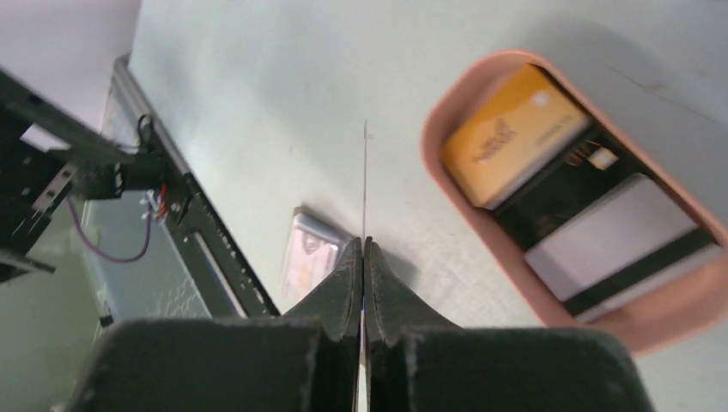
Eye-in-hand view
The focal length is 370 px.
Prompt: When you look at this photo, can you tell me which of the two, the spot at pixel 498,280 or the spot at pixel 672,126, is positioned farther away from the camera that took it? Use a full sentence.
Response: Comparing the spot at pixel 498,280 with the spot at pixel 672,126, the object at greater depth is the spot at pixel 498,280.

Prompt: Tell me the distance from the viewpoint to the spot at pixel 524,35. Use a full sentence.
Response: Seen from the camera, the spot at pixel 524,35 lies at a depth of 25.8 cm.

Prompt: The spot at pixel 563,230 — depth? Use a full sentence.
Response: Measured from the camera, the spot at pixel 563,230 is 23.5 cm away.

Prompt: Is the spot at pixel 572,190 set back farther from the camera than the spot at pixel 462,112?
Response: nope

